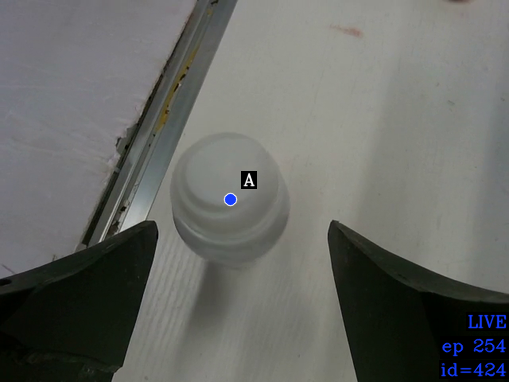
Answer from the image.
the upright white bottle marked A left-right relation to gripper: left
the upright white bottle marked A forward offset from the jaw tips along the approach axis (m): 0.064
